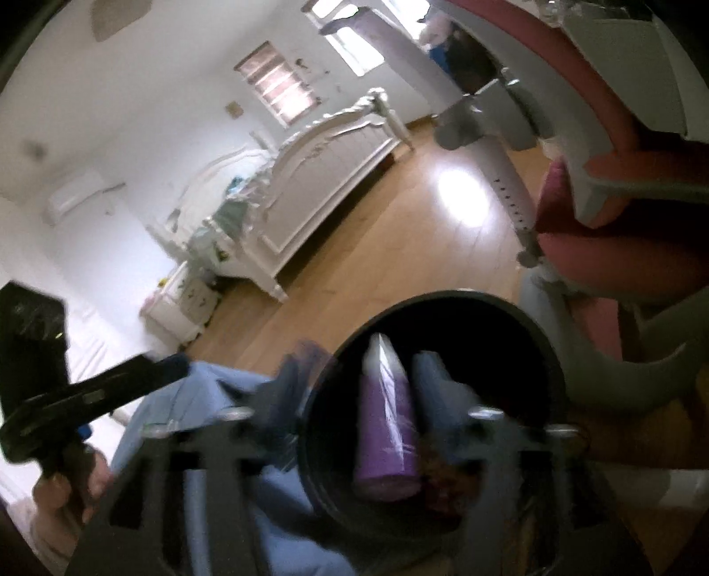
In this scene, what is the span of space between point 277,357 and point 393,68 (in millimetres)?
1277

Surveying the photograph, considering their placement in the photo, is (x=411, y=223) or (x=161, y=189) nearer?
(x=411, y=223)

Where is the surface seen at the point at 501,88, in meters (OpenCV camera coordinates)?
(0.169, -0.244, 0.217)

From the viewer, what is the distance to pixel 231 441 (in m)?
0.069

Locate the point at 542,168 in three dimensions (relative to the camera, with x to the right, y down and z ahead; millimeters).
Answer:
(925, -642, 1026)

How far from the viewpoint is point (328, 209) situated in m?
1.859

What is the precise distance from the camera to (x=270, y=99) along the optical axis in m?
3.153

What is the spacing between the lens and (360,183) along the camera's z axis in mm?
2316

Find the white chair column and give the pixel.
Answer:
(510, 195)

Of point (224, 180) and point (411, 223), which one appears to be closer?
point (411, 223)

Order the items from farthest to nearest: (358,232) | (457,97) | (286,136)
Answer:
(286,136) → (358,232) → (457,97)

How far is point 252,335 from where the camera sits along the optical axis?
5.460ft

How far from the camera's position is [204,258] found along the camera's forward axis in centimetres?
256.3

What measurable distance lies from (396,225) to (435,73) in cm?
117.1

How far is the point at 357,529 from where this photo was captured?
0.571 feet

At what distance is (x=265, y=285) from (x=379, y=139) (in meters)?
1.590

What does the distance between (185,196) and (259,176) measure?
2.185m

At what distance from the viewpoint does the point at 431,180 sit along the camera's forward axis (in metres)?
1.637
